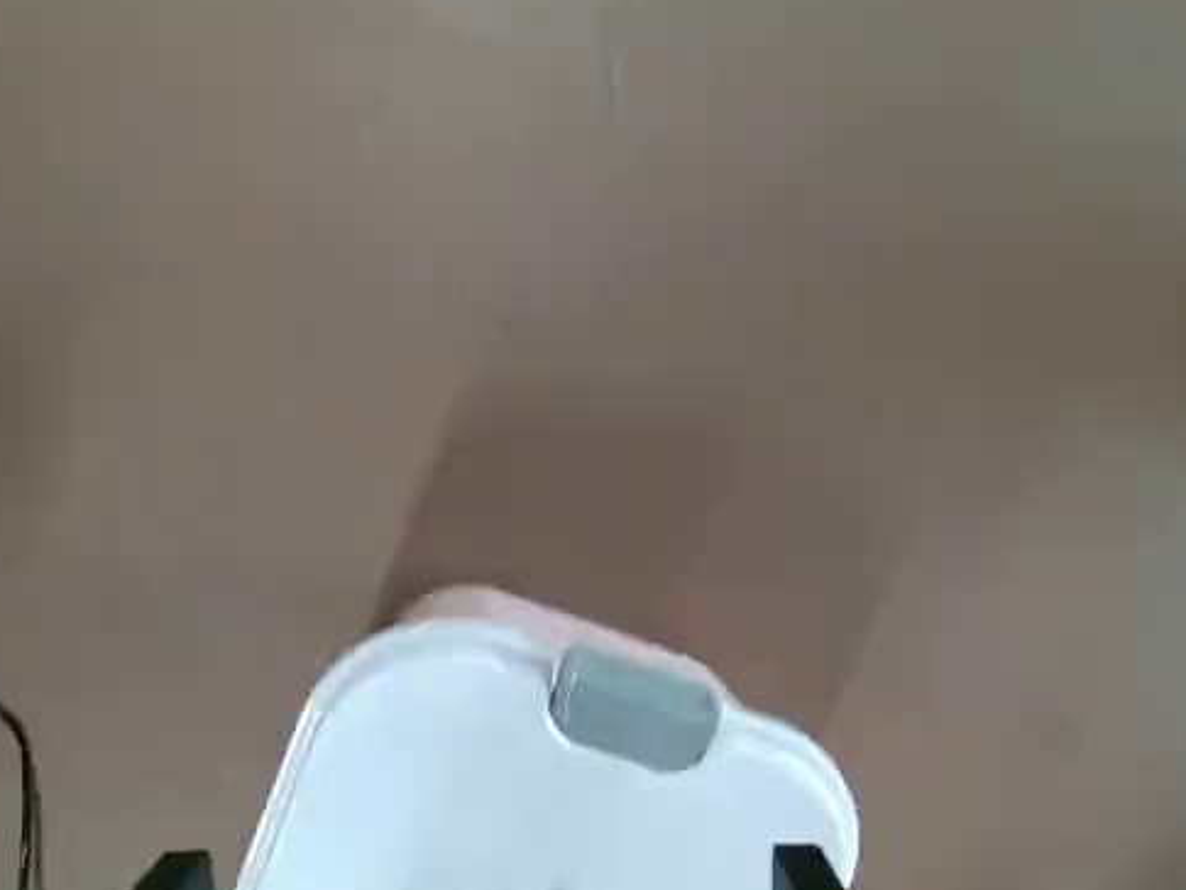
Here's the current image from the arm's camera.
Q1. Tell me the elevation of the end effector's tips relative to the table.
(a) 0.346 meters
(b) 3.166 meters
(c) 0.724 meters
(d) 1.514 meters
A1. a

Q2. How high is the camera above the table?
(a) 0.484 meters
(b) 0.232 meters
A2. a

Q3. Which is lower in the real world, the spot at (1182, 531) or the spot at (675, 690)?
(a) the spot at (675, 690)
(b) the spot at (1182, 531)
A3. b

